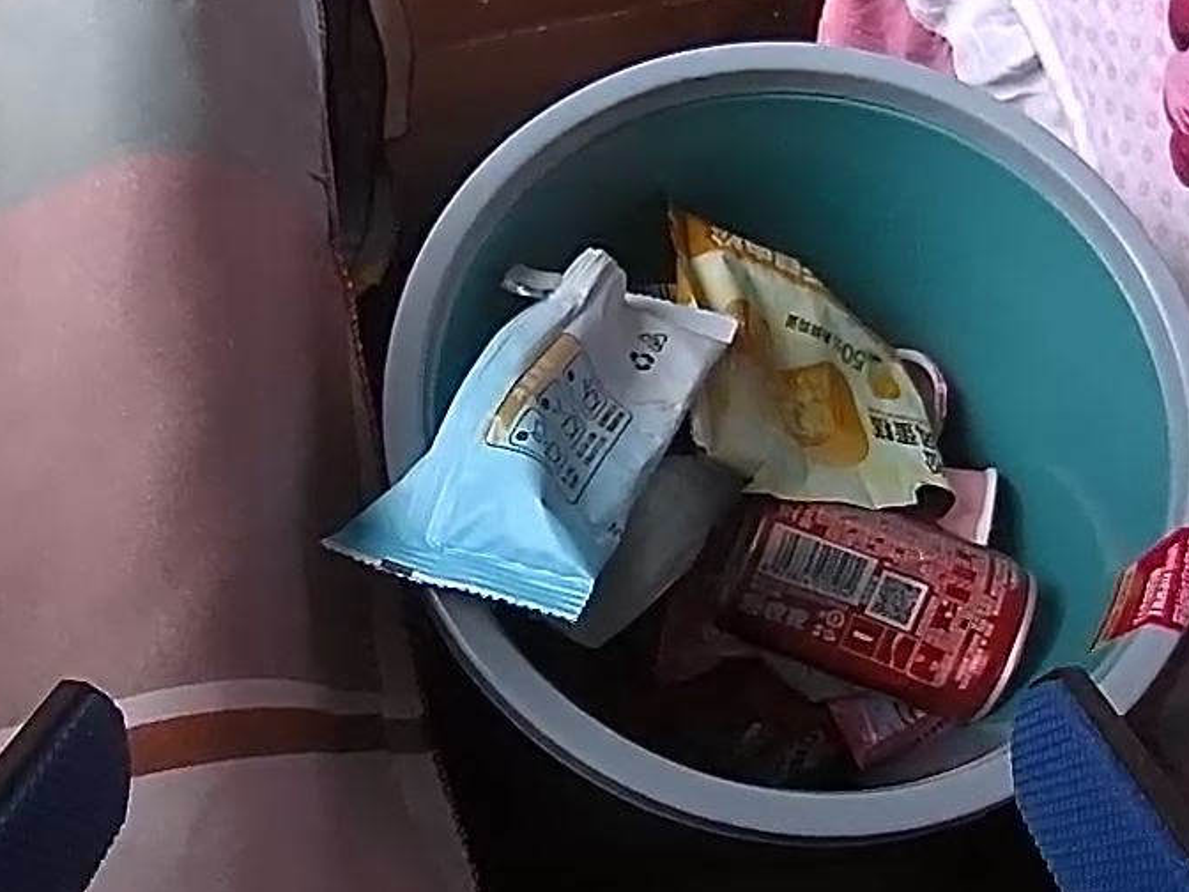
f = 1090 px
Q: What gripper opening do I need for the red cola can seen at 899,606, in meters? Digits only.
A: 0.055
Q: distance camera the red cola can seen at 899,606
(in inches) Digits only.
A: 12.5
